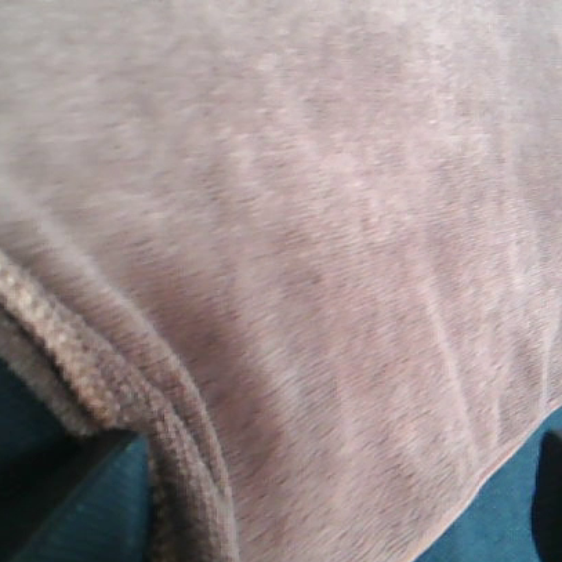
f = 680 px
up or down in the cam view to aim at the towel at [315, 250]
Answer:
Up.
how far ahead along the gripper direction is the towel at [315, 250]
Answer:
Roughly 4.7 centimeters.
